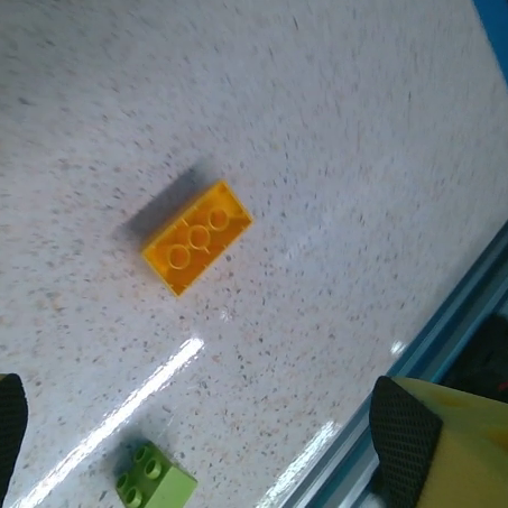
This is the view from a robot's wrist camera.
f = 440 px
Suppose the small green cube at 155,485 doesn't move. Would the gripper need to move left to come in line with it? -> yep
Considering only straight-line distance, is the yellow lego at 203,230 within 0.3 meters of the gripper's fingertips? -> yep
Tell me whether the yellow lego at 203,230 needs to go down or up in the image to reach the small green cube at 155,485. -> down
